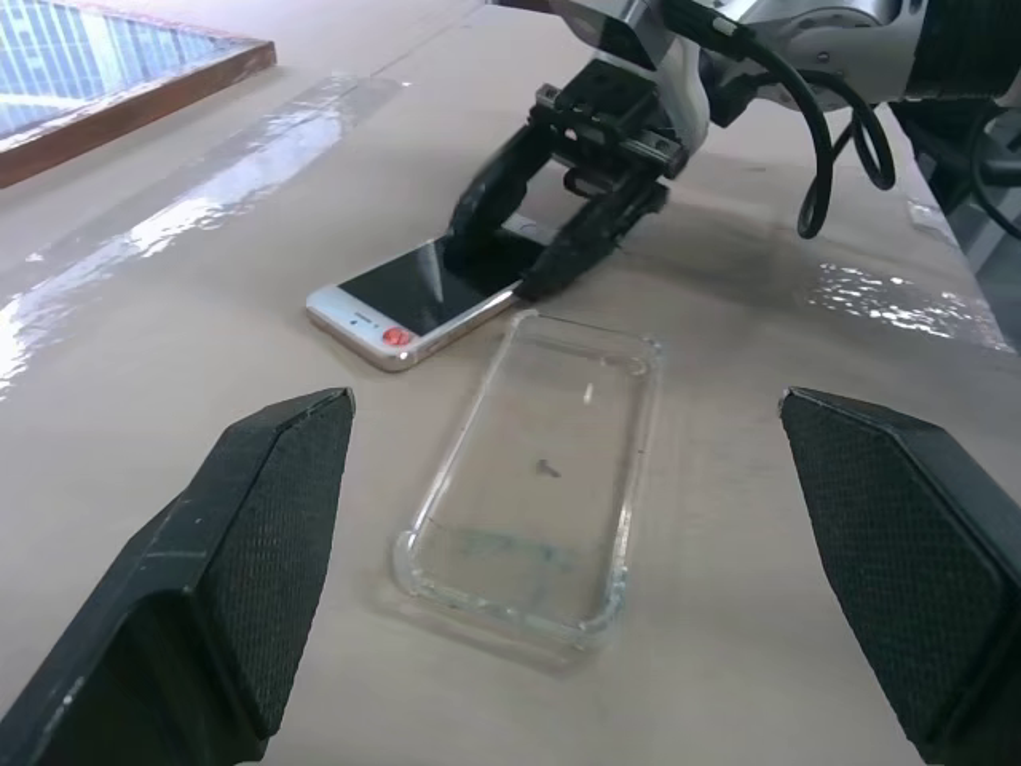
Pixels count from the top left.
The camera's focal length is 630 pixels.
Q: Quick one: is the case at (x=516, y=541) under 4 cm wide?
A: no
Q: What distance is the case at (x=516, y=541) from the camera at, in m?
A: Somewhere near 0.17 m.
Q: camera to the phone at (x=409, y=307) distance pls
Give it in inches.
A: The depth is 10 in.
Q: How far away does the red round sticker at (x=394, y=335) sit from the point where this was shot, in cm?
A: Close to 23 cm.
